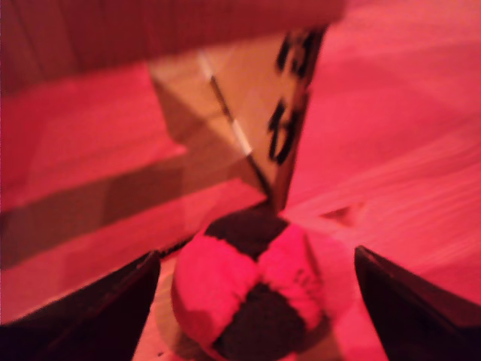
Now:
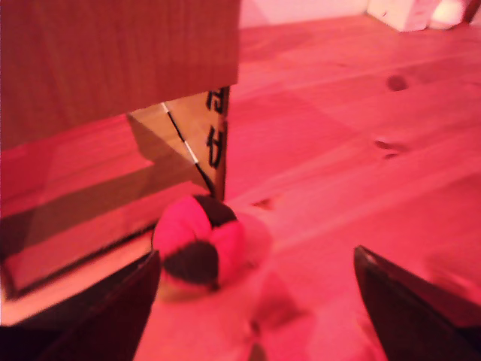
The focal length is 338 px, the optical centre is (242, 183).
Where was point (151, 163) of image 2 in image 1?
[183, 152]
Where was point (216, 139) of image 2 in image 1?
[286, 120]
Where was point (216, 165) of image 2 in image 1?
[280, 159]
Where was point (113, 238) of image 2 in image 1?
[123, 261]
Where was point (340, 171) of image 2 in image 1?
[448, 172]
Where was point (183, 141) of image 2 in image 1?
[232, 120]
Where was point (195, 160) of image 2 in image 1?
[248, 150]
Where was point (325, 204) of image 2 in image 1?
[432, 223]
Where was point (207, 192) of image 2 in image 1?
[262, 198]
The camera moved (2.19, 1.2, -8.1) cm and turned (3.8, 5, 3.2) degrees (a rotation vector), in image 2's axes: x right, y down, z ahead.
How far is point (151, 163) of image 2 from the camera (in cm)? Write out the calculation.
In image 1: (183, 152)
Lens distortion: small
With the camera's turn undone = (183, 152) rotated by (-3.8, -5, -3.2) degrees = (151, 178)
Shift in y = 178 - 163 = 15 px
Pixels from centre = 178 - 183 = -5 px
Depth = (focal length · move down - pixels from centre · move ahead) / shift = (338 · 1.2 - (-5) · (-8.1)) / 15 = (405.6 - 40.5) / 15 = 365.1 / 15 = 24.3 cm
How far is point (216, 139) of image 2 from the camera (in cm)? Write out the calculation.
In image 1: (286, 120)
Lens distortion: small
With the camera's turn undone = (286, 120) rotated by (-3.8, -5, -3.2) degrees = (253, 142)
Shift in x = 253 - 216 = 37 px
Pixels from centre = 253 - 242 = 11 px
Depth = (focal length · move right - pixels from centre · move ahead) / shift = (338 · 2.19 - 11 · (-8.1)) / 37 = (740.22 - (-89.1)) / 37 = 829.32 / 37 = 22.4 cm
